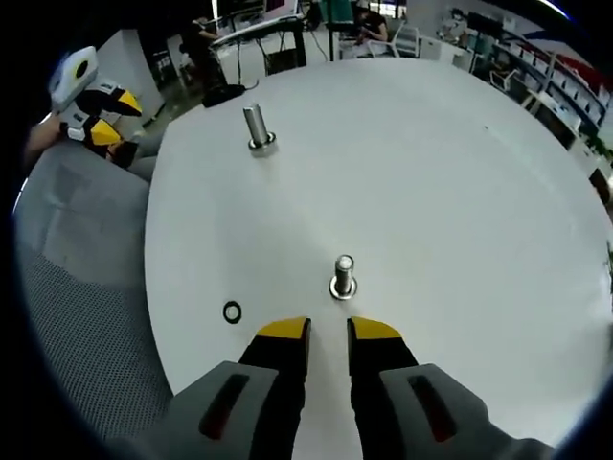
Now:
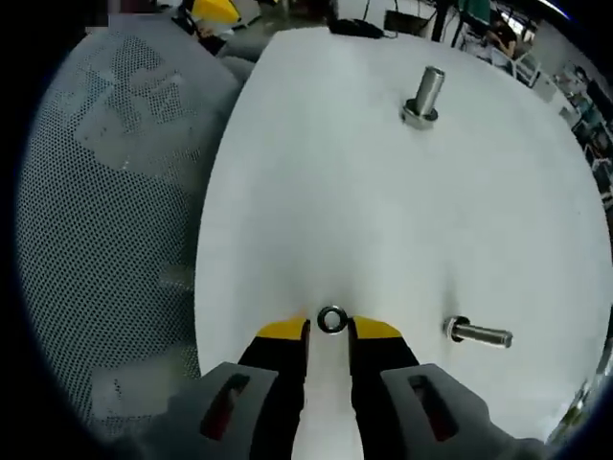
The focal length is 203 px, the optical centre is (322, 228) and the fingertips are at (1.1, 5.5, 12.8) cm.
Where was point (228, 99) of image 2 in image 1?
[142, 197]
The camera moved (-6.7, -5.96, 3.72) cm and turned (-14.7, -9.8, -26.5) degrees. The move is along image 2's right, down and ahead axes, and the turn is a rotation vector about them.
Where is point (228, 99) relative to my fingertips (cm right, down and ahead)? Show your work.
In image 1: (142, 197)
Lens distortion: too large to triangulate
Depth by eye ≈ 19.2 cm
Right of the camera ≈ -11.6 cm
Down from the camera ≈ -15.9 cm
Offset = (right, down, depth) − fingertips = (-11.6, -15.9, 19.2) − (1.1, 5.5, 12.8) = (-12.7, -21.4, 6.4) cm
Between the fingers? no
